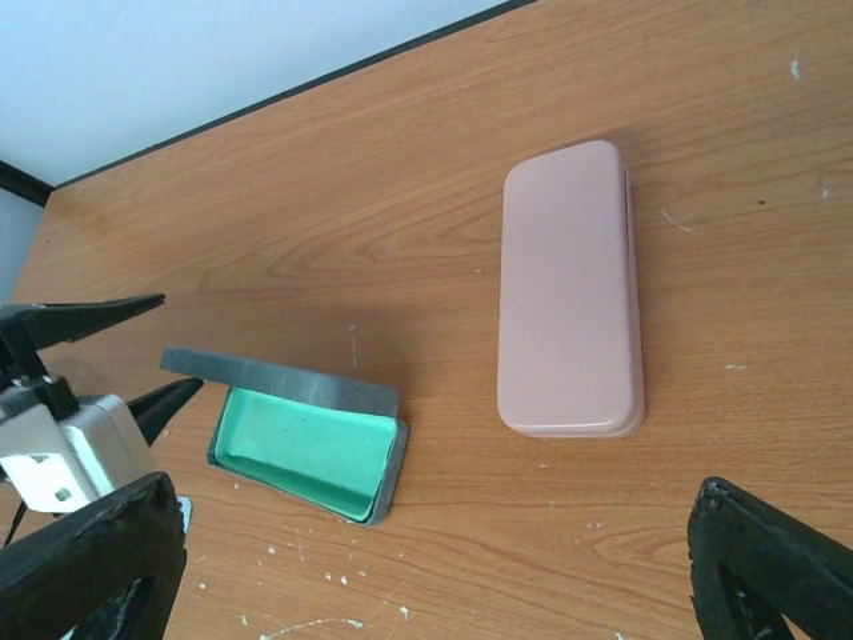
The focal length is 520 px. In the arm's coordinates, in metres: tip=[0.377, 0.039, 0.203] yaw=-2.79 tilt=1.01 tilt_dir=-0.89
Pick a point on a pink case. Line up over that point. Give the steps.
Pink case: at (569, 359)
Spot straight below the gripper: (622, 536)
Gap right in the picture ≈ -0.006 m
Gap up in the picture ≈ 0.081 m
Picture right, in the arm's axes = (cos(yaw), sin(yaw)) = (cos(-2.79), sin(-2.79)) = (-0.939, -0.344)
Picture up, in the arm's axes = (-sin(yaw), cos(yaw)) = (0.344, -0.939)
Move = gap right · picture right + gap up · picture up = -0.006 · (-0.939, -0.344) + 0.081 · (0.344, -0.939) = (0.033, -0.074) m
New position = tip + move = (0.377, 0.039) + (0.033, -0.074) = (0.410, -0.035) m
Length of the move = √(0.033² + (-0.074)²) = 0.081 m
Already lined up (within 0.02 m)? 0.081 ≥ 0.02, so no
